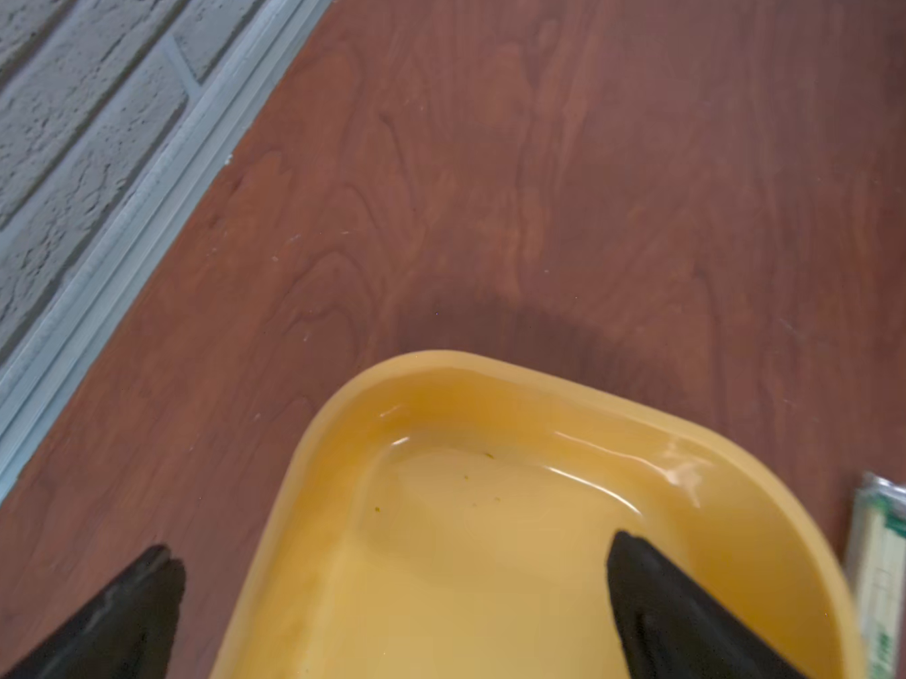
Figure out the distance from the fingertips to the shallow yellow tray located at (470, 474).
112 millimeters
